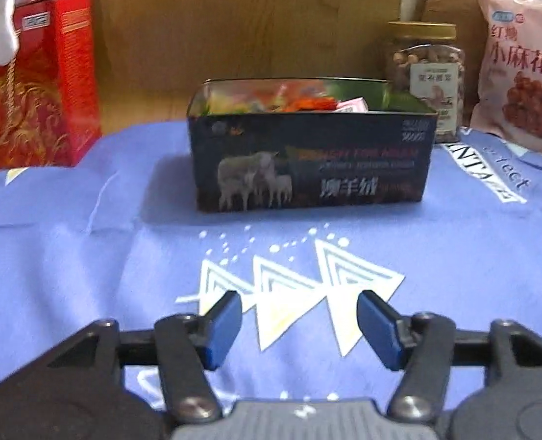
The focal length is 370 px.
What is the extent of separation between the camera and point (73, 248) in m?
0.251

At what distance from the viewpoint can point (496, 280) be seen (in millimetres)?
223

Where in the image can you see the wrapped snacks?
(291, 103)

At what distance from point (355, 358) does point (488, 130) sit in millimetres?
426

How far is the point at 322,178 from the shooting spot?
287 millimetres

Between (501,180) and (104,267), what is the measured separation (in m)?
0.384

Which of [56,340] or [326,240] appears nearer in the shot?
[56,340]

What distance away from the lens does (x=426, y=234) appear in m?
0.266

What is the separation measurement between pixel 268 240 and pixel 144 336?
0.583 feet

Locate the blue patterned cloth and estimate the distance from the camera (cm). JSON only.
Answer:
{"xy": [51, 269], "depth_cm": 23.0}

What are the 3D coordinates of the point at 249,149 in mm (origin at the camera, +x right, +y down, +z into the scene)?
(-16, -52, 267)

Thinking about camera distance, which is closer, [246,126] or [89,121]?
[246,126]

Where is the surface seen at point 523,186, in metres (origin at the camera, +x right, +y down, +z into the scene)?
(0.264, -0.034, 0.316)

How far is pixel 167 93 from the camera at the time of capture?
46.0 cm

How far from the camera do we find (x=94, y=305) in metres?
0.210

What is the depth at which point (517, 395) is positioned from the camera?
0.050m

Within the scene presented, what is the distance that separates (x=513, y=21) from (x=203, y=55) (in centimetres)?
41.9

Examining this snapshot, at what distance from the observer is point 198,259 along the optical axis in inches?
9.78

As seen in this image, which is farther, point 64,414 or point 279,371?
point 279,371
